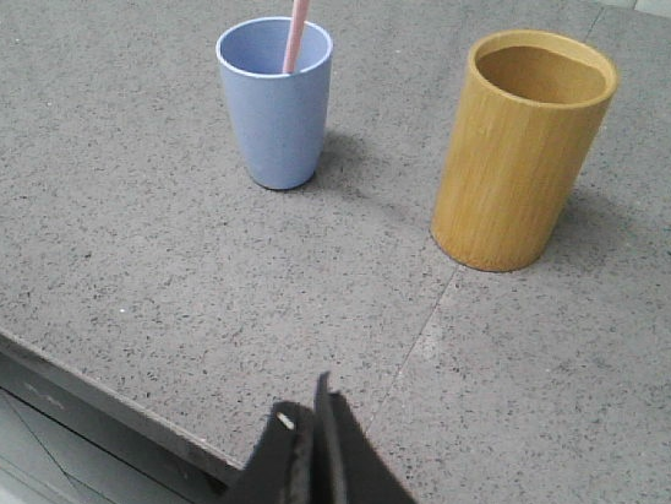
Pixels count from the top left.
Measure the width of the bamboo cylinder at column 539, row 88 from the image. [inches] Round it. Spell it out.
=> three inches
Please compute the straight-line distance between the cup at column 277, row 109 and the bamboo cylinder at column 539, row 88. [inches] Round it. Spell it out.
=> seven inches
